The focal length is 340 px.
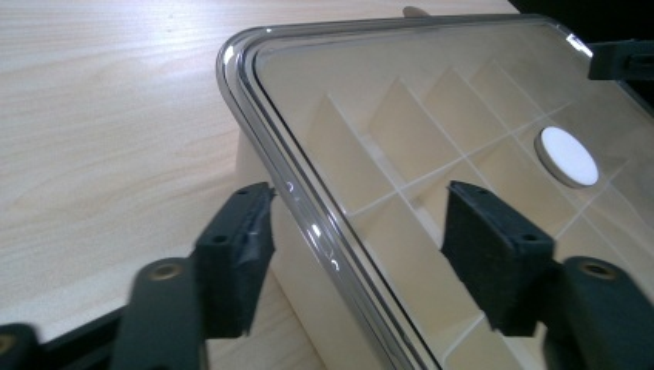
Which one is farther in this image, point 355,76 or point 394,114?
point 394,114

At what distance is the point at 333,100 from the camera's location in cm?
17.1

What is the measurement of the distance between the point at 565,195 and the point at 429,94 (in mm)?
112

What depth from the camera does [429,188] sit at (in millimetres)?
210

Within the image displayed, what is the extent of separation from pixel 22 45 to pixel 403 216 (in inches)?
8.81

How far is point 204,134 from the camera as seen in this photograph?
195 mm

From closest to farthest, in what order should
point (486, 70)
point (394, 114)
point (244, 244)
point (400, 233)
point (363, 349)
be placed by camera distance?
point (244, 244)
point (363, 349)
point (400, 233)
point (394, 114)
point (486, 70)

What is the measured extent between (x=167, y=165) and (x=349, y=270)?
12.6 cm

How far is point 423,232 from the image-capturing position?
5.99 inches

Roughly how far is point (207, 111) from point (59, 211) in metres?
0.092

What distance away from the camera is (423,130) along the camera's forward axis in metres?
0.203

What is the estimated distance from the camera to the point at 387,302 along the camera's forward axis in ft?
0.308

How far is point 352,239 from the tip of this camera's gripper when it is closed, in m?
0.016

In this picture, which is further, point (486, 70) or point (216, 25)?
point (486, 70)

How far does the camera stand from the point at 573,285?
6.0 centimetres

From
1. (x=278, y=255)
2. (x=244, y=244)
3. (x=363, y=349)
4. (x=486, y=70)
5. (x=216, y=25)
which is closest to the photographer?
(x=244, y=244)

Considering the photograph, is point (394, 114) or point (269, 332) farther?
point (394, 114)

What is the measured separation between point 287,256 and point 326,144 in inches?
3.04

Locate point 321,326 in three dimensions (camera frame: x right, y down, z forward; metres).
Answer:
(-0.002, 0.058, 0.137)

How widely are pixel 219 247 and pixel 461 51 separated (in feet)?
0.739

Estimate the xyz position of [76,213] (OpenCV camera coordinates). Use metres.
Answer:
(-0.113, 0.013, 0.150)

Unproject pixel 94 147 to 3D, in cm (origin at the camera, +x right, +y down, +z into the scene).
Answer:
(-11.7, -1.9, 16.8)

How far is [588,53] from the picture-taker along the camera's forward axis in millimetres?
266

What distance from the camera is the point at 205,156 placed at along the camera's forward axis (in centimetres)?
18.8

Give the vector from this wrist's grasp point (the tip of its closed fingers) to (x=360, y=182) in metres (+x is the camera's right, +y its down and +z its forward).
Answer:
(0.007, -0.009, 0.061)

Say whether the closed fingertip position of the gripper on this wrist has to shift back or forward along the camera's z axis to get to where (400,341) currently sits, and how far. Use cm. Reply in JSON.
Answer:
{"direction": "back", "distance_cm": 2.3}

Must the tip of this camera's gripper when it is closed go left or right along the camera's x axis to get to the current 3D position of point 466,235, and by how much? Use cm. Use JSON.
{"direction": "right", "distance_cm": 2.7}
